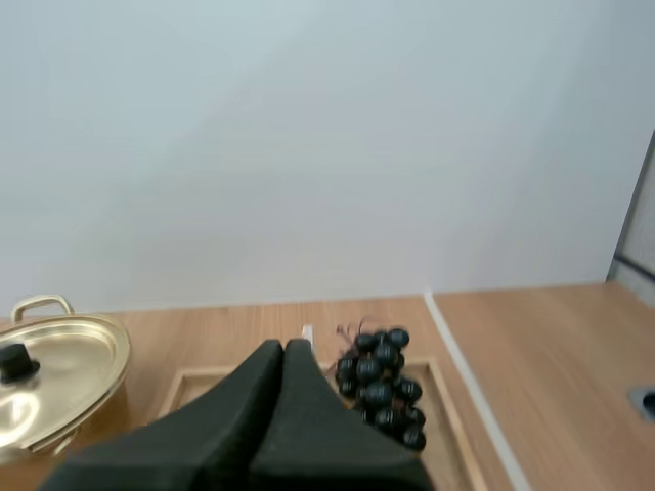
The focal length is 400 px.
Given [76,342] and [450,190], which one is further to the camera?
[450,190]

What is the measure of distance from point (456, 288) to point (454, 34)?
1.035ft

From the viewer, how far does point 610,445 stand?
33.0cm

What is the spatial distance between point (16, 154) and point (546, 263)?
2.171ft

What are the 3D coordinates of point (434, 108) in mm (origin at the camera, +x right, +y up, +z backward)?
(116, 156, -438)

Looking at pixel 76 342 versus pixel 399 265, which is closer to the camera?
pixel 76 342

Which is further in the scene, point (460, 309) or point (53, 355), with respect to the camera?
point (460, 309)

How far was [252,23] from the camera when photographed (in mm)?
388

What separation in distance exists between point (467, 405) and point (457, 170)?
263 millimetres

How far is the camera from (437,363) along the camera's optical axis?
425 millimetres

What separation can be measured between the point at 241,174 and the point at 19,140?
23.8 centimetres

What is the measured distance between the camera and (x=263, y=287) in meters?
0.53

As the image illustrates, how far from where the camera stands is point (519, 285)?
0.55m

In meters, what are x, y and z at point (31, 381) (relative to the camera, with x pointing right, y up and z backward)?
(-0.241, -0.106, -0.316)

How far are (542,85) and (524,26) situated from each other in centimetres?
6.7

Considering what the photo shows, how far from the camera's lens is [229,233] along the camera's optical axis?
0.49 meters

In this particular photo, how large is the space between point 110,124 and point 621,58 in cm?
55.9

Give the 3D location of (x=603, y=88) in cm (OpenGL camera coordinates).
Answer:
(30.7, 18.1, -44.1)

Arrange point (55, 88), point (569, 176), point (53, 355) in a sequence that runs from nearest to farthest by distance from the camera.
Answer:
point (53, 355) → point (55, 88) → point (569, 176)

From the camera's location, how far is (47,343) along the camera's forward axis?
1.221ft

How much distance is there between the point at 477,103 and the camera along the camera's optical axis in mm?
438

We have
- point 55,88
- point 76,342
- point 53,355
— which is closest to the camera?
point 53,355

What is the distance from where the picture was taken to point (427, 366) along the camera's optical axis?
15.55 inches
